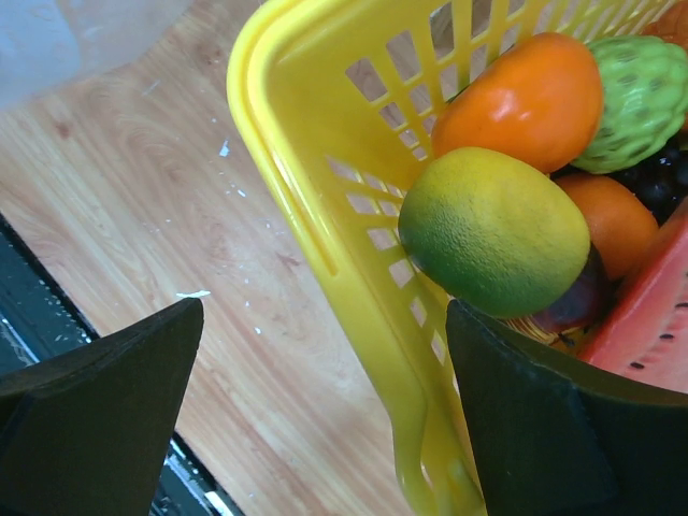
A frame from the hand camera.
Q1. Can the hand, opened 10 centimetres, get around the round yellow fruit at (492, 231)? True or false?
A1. True.

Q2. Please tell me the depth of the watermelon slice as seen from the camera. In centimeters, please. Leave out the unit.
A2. 18.9

